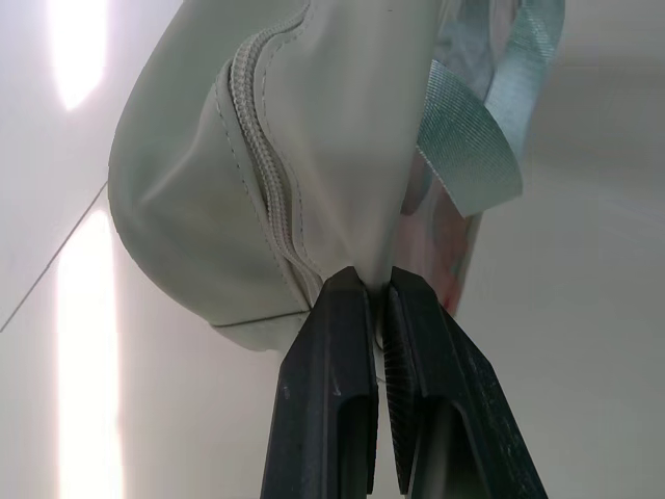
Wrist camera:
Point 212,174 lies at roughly 9.6 cm from the camera.
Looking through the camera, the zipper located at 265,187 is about 9.4 cm away.
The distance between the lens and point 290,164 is 8.9 cm.
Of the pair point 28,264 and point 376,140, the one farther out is point 28,264.
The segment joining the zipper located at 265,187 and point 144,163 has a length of 4.0 cm.
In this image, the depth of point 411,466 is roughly 6.7 cm.
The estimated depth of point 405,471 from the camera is 6.9 cm.
